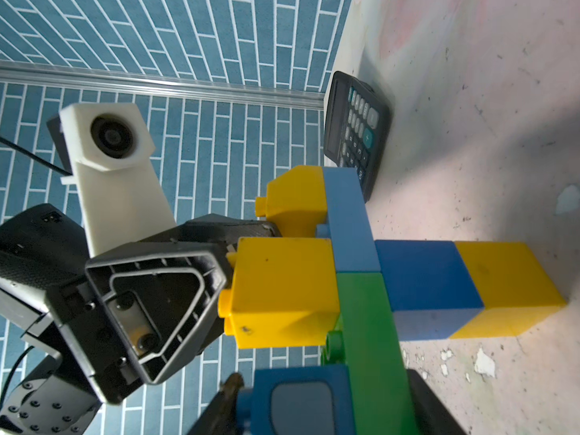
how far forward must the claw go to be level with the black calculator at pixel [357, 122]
Still 0.296 metres.
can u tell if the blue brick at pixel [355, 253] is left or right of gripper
I'm going with right.
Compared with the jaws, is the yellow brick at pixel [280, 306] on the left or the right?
left
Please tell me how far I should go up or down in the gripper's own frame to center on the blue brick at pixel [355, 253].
In the gripper frame, the vertical correction needed to align with the blue brick at pixel [355, 253] is 0.029 metres up.
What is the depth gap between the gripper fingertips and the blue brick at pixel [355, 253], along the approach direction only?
0.033 metres or so.
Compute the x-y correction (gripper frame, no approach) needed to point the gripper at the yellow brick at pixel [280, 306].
The in-plane displacement from the gripper axis to the yellow brick at pixel [280, 306] amounts to 0.014 metres to the left and 0.022 metres up.
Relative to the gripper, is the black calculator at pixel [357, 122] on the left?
No.
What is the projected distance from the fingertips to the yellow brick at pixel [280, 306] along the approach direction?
Approximately 0.011 metres.
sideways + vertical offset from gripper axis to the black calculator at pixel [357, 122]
It's 0.047 metres to the right and 0.048 metres up in the gripper's frame.
